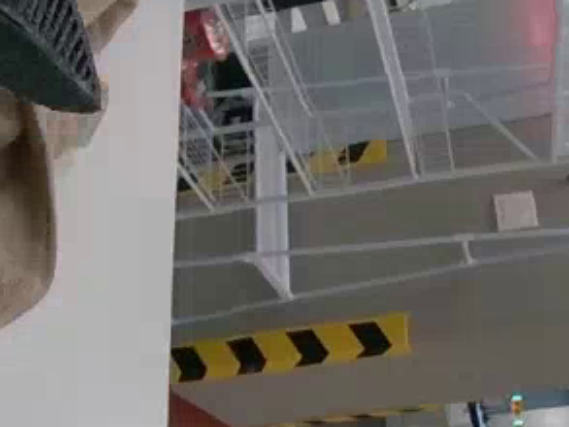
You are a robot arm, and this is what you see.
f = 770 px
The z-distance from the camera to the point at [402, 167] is 8.0 feet.
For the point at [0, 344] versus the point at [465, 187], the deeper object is the point at [465, 187].
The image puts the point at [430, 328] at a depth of 7.1 feet.
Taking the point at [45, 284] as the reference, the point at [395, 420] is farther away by 20.6 feet.
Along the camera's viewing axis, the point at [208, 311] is 7.9 feet out.
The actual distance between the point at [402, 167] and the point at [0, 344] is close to 7.0 feet.
